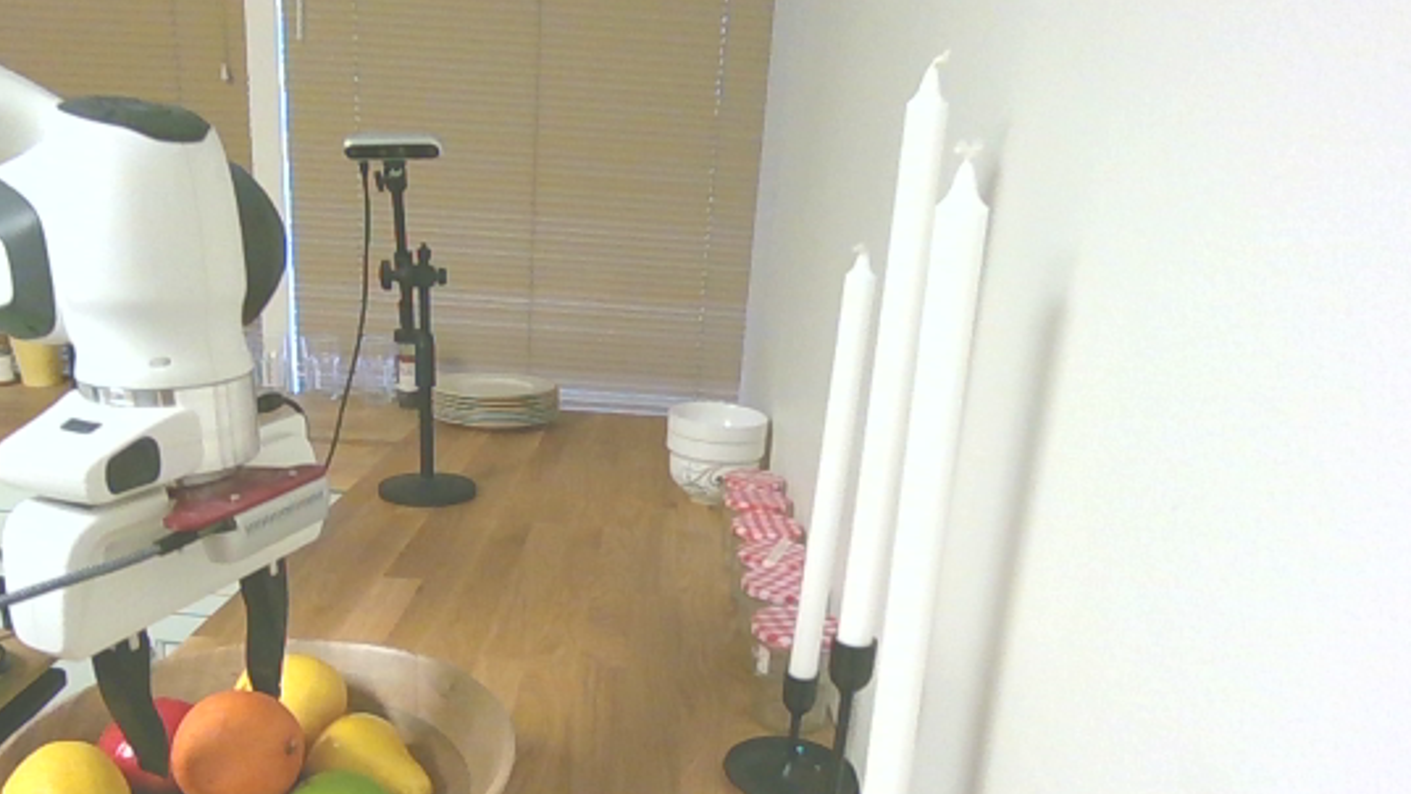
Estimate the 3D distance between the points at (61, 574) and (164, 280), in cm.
14.6
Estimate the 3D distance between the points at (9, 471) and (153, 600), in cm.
9.5
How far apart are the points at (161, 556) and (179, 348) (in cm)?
11.1
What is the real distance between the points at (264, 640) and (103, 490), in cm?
17.7
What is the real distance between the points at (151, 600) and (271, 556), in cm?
9.1
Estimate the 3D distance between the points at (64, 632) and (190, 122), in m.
0.252
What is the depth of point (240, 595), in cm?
63.0
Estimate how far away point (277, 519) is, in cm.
61.5
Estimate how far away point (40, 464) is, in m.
0.479
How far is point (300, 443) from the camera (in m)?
0.622
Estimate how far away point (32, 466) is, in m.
0.480
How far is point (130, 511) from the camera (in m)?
0.504
